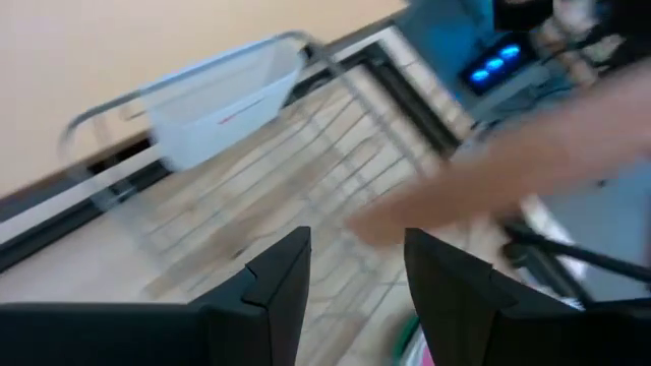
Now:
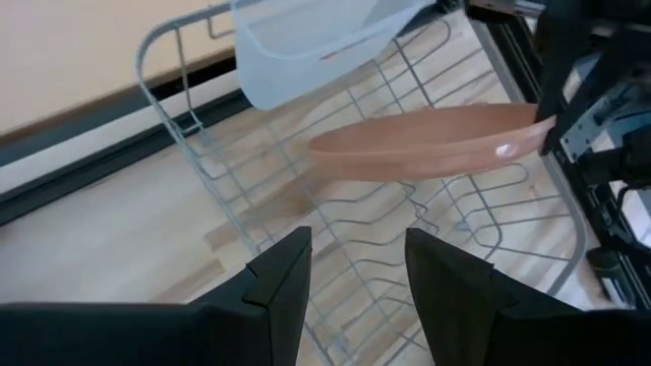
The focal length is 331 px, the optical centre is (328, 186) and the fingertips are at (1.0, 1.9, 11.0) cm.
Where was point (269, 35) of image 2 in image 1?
[173, 110]
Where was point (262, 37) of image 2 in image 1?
[167, 113]
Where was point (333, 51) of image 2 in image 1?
[229, 115]
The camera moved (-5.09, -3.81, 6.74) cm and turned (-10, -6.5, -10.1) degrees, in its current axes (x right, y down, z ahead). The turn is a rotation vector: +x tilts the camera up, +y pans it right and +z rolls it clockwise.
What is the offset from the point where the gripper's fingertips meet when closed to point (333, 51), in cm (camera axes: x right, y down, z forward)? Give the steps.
Same point in image 1: (229, 115)
Lens distortion: small
Without the rotation = (229, 115) rotated by (10, 6.5, 10.1) degrees = (284, 41)
Disparity in x = 284 - 333 = -49 px
Pixels from centre = 284 - 328 = -44 px
Depth = (focal length * move right - pixels from centre * move ahead) / disparity = (331 * (-5.09) - (-44) * 6.74) / (-49) = (-1684.79 - (-296.56)) / (-49) = -1388.23 / (-49) = 28.3 cm
Right of the camera = (x - centre x) * depth / focal length = (333 - 328) * 28.3 / 331 = 0.4 cm
Down from the camera = (y - centre y) * depth / focal length = (51 - 186) * 28.3 / 331 = -11.5 cm
From the fingertips = (right, down, depth) - fingertips = (0.4, -11.5, 28.3) - (1.0, 1.9, 11.0) = (-0.6, -13.4, 17.3) cm
Would closing now pinch that exact spot? no
